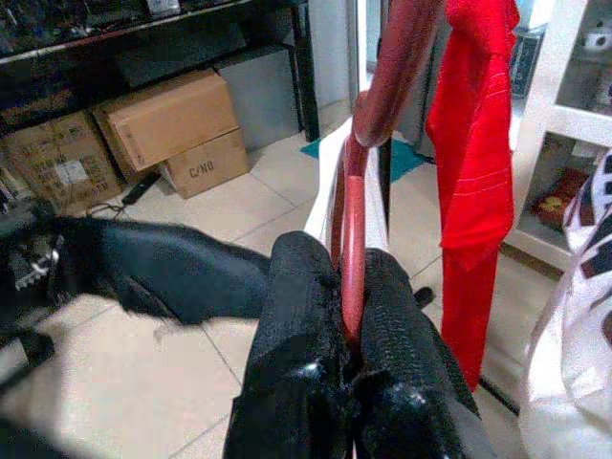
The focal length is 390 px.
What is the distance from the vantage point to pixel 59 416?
924mm

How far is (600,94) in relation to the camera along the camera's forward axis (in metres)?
0.813

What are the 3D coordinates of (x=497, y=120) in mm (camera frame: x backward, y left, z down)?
(-345, -175, -93)

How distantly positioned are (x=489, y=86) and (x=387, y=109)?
1.092 ft

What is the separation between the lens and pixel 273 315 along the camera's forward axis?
0.065 m

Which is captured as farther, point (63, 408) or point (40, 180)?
point (40, 180)

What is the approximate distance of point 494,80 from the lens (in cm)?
33.9

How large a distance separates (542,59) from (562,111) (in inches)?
4.73

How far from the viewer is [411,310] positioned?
67 millimetres

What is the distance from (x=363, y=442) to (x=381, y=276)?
2.8 centimetres

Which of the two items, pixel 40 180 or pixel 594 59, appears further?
pixel 40 180

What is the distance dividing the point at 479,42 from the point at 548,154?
28.37 inches

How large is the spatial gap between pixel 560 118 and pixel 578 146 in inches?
3.65

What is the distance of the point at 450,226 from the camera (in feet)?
1.300

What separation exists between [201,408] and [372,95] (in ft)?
3.195

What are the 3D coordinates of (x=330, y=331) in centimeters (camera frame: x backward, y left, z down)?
(-6.2, -0.4, 1.7)

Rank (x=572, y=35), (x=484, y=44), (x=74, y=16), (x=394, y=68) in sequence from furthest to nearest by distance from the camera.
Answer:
(x=74, y=16), (x=572, y=35), (x=484, y=44), (x=394, y=68)

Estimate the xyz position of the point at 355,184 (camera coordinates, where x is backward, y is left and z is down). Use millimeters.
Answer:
(-81, -11, -8)

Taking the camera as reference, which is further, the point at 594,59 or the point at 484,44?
the point at 594,59

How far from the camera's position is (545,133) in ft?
2.899

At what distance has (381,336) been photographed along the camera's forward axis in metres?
0.062

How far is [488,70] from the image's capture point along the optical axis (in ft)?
1.140

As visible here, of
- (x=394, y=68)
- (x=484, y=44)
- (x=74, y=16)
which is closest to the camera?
(x=394, y=68)
